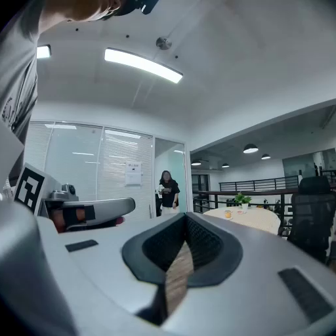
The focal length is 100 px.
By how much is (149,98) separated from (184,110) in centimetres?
122.5

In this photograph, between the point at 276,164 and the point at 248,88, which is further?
the point at 276,164

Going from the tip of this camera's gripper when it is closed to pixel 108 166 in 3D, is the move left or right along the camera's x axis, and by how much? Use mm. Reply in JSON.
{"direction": "left", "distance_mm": 1203}

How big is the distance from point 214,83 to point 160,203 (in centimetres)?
353.6

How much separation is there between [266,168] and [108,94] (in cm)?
884.7

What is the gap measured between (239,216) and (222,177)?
320.38 inches

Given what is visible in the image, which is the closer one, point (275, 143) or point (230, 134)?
point (230, 134)

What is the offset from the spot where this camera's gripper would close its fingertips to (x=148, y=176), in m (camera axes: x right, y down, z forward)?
(-0.446, 0.132, 2.126)

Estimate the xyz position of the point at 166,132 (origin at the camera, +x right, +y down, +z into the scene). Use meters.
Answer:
(-0.042, -0.976, 2.632)

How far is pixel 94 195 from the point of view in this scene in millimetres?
1693

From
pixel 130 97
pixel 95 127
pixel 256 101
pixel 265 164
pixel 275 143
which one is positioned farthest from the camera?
pixel 265 164

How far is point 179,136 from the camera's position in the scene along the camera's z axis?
2.806 meters

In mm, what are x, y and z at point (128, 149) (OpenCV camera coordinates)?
(-873, -403, 2125)

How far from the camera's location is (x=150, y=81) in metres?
2.101

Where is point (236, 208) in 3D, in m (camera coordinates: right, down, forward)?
(1.126, 0.694, 1.351)

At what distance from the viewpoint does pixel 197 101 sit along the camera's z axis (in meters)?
2.667

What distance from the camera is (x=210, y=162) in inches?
229.30

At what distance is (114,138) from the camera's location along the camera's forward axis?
201.9cm

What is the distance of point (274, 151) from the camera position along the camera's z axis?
4101mm

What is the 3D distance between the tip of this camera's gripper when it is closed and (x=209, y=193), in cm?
247.6

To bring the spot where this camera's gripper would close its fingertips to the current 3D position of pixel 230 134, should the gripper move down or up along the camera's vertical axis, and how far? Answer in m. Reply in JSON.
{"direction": "up", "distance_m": 0.766}

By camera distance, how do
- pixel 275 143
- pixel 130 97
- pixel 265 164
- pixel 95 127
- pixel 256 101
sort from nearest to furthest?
pixel 256 101 < pixel 95 127 < pixel 130 97 < pixel 275 143 < pixel 265 164

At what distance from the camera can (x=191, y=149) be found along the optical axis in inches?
113.98

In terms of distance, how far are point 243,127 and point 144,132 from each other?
7.116ft

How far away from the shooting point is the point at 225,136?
1.858m

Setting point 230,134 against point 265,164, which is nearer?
point 230,134

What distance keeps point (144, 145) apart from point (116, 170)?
0.835 m
